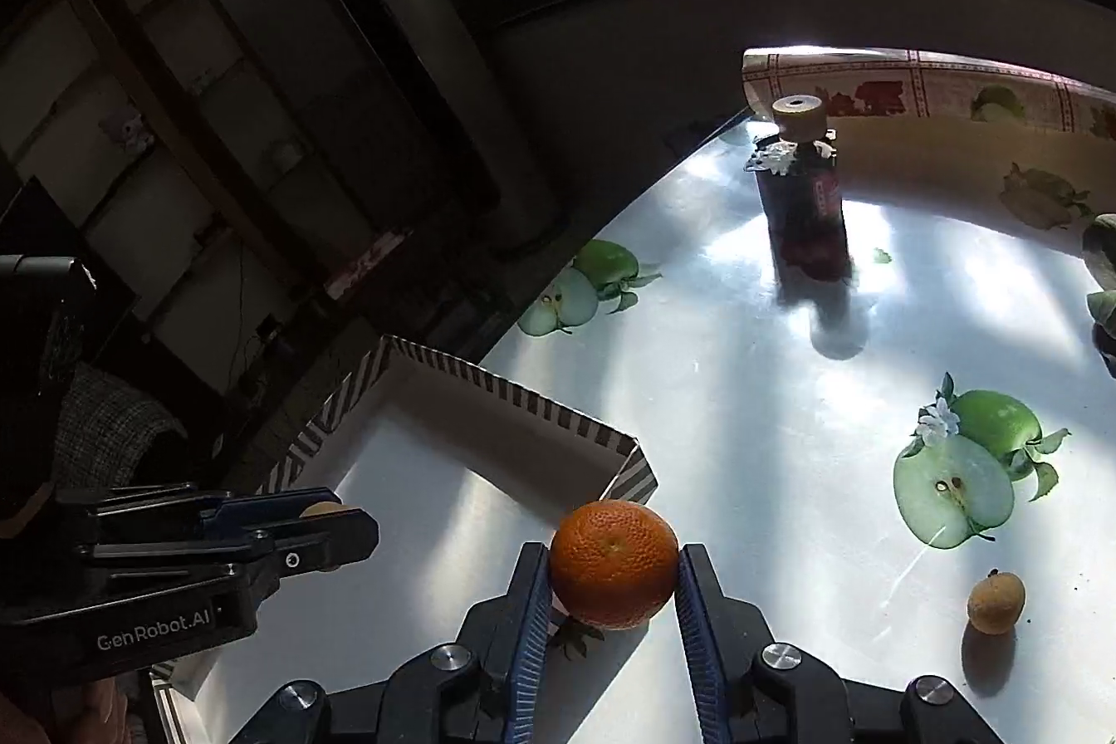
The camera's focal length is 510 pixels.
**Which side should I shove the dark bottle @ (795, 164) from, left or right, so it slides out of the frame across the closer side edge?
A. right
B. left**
B

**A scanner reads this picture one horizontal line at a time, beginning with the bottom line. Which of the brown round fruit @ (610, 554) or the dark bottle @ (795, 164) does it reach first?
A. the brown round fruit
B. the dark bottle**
A

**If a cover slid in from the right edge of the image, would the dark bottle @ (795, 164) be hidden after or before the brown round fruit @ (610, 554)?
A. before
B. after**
A

